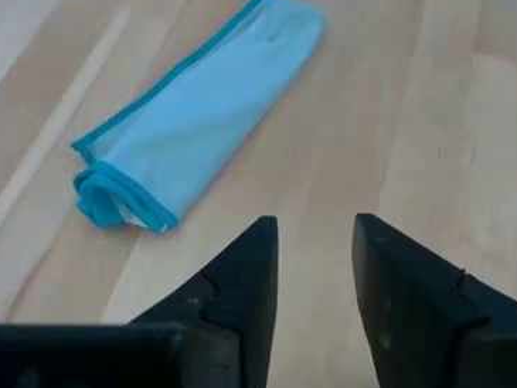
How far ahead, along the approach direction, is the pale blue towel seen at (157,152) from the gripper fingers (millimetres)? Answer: 198 mm.
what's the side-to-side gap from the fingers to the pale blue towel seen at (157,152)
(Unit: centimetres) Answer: Left 8.7 cm.
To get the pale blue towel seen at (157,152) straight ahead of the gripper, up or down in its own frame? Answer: Down.
